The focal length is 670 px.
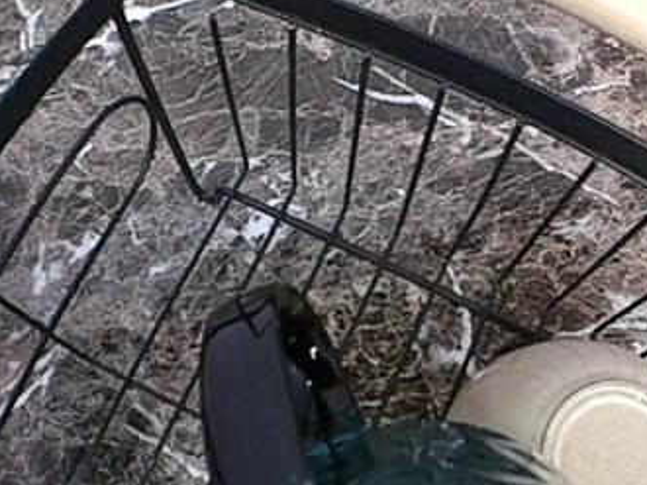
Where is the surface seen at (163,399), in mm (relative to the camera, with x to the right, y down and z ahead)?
(-76, 71, 303)

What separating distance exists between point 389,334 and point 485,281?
5.6 cm

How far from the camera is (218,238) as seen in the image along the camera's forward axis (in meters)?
0.333

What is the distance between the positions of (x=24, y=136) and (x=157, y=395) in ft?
0.550

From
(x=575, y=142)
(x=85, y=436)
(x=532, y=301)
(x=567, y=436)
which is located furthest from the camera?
(x=532, y=301)

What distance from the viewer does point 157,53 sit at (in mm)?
374

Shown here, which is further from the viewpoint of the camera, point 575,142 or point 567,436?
point 567,436

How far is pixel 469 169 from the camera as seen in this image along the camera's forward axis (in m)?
0.351

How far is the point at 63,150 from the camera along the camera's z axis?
13.78 inches

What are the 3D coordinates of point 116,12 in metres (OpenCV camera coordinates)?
(-0.069, -0.076, 0.208)

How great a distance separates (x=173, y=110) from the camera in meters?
0.360

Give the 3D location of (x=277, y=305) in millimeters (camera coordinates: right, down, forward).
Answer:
(-8, 10, 110)

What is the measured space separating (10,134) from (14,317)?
0.156 meters

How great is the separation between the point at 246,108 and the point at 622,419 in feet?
0.809

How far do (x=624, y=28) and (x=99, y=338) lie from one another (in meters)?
0.263

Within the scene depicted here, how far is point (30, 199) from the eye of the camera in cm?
33.9

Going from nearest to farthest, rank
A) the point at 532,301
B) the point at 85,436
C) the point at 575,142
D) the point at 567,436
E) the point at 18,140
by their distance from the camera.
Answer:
the point at 575,142, the point at 567,436, the point at 85,436, the point at 532,301, the point at 18,140

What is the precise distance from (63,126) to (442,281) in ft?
0.730

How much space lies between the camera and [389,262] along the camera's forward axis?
0.330m

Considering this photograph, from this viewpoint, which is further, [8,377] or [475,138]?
[475,138]

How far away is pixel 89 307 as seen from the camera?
31.8 cm

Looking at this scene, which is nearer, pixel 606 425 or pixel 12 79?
pixel 606 425

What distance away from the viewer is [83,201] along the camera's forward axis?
1.113 ft
